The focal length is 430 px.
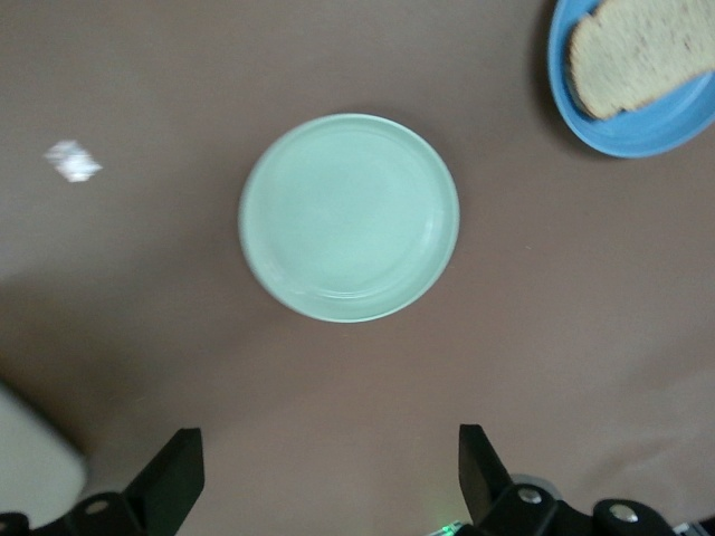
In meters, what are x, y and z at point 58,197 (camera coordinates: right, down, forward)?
(-0.269, -0.067, 0.382)

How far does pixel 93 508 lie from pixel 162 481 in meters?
0.019

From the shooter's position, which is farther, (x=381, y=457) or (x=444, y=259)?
(x=381, y=457)

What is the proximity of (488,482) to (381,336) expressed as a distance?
36.8 cm

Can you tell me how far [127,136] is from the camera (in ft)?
1.213

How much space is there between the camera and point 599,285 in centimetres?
49.1

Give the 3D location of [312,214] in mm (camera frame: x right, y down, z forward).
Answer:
(-46, -55, 410)

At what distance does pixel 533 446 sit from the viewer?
1.908ft

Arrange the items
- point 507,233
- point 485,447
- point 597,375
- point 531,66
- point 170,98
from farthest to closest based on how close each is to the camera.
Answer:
point 597,375, point 507,233, point 531,66, point 170,98, point 485,447

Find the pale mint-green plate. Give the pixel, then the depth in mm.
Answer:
(350,218), 417 mm

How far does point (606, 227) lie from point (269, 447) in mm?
461

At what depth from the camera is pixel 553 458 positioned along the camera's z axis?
59.7cm

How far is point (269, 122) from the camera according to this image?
0.379 m

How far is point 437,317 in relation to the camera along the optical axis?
481 mm

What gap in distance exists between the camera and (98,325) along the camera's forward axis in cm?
43.5

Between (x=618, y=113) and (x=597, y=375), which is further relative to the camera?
(x=597, y=375)

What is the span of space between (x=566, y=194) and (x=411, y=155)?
0.174 metres

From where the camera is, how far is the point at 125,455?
50.2 centimetres
